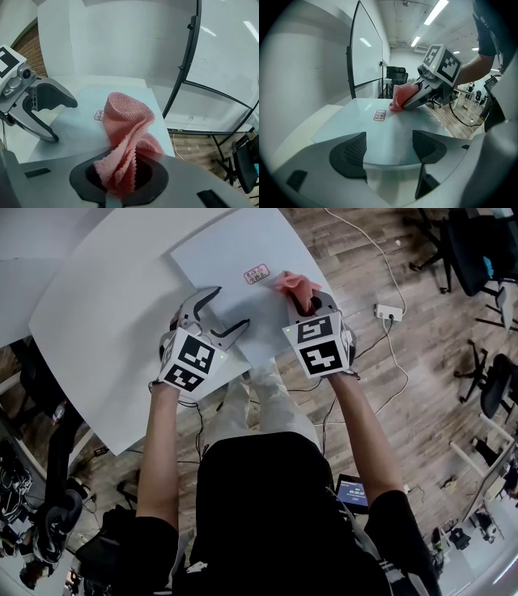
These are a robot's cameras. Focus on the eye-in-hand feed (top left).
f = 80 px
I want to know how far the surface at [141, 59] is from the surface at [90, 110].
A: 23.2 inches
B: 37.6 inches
A
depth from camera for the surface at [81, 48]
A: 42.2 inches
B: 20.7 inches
B
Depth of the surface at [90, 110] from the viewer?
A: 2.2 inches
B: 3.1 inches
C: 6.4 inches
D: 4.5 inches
C
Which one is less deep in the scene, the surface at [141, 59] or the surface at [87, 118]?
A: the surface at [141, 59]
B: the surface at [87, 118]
B
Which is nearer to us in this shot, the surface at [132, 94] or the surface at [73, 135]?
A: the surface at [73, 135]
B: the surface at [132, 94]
A
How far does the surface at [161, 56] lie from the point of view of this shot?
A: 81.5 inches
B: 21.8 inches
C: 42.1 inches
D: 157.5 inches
B
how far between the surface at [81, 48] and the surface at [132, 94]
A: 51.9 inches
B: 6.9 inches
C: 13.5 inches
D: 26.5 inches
D
